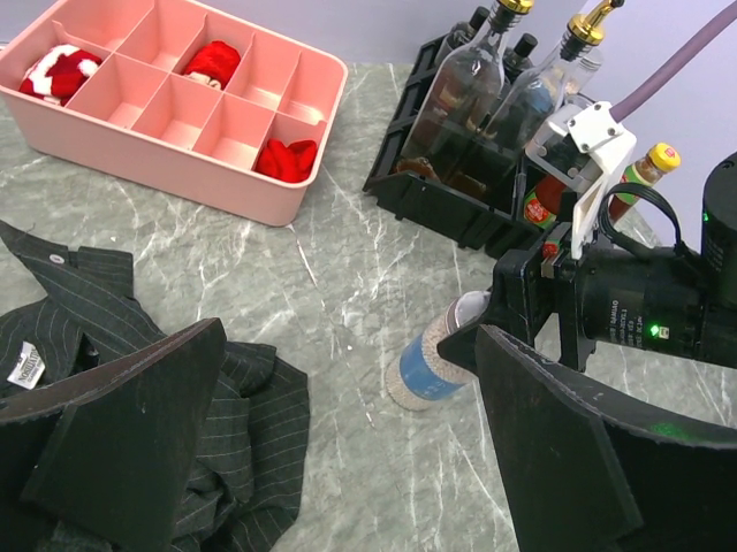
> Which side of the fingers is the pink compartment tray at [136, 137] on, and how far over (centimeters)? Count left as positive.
21.1
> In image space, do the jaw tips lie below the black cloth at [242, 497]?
no
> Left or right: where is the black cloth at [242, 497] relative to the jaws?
left
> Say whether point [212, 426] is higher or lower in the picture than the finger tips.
lower
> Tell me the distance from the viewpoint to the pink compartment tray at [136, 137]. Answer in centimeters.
41.2
